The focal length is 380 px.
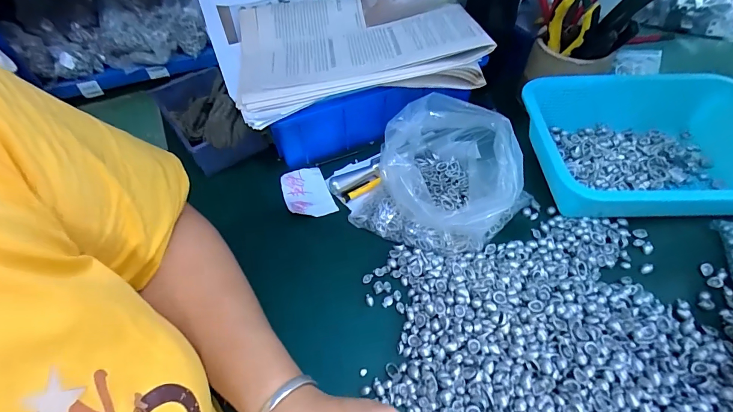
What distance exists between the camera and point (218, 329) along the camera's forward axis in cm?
25.9

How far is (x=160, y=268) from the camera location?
26.9 cm

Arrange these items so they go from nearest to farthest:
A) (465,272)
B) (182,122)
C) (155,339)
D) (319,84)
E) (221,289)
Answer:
1. (155,339)
2. (221,289)
3. (465,272)
4. (319,84)
5. (182,122)

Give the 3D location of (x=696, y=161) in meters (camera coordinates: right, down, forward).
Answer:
(0.403, -0.055, 0.459)

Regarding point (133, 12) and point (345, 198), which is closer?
point (345, 198)

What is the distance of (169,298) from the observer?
25.9cm

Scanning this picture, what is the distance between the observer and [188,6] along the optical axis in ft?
6.735

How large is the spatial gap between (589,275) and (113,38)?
2.461 meters

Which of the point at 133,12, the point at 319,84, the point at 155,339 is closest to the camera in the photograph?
the point at 155,339

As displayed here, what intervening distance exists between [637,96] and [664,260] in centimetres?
20.7

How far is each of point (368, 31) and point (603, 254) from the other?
1.209 ft

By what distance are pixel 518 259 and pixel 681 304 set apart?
0.149 m

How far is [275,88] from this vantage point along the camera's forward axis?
0.408 metres

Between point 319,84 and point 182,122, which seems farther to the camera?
point 182,122

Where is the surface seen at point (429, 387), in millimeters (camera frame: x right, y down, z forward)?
(52, 150, 310)

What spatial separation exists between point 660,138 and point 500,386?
0.390 meters

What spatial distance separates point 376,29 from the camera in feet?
1.548

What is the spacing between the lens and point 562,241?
39.6cm

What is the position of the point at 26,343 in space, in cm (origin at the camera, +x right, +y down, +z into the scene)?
(-13.1, 5.3, 14.4)

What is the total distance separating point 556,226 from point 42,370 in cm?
42.8

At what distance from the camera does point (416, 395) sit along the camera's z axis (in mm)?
308

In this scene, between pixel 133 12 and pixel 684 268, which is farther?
pixel 133 12

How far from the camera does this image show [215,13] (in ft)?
1.812
